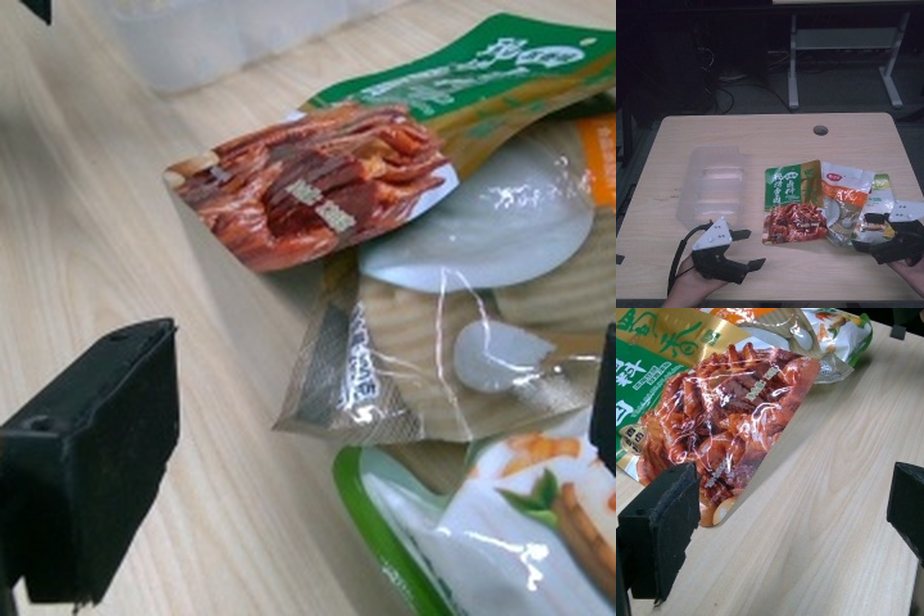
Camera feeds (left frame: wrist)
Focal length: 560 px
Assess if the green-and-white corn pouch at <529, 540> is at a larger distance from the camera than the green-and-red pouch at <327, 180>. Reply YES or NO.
NO
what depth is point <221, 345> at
21.9 cm
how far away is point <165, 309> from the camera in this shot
23.6 cm
